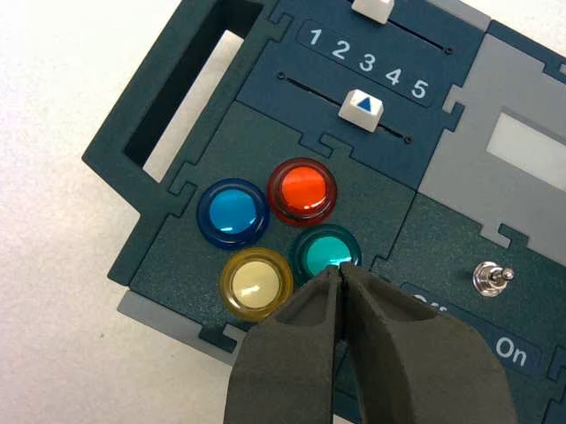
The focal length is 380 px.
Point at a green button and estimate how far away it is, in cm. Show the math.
Pixel: (325, 253)
Edges: (290, 263), (355, 239)
Size in the image = sqrt((355 - 290)**2 + (263 - 239)**2) = 69 px
Real size ~ 3.1 cm
Depth = focal length * real size / size in the image = 380 * 3.1 / 69 = 17.1 cm
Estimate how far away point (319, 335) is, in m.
0.083
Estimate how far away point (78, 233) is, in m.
0.246
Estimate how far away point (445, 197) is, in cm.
18.7
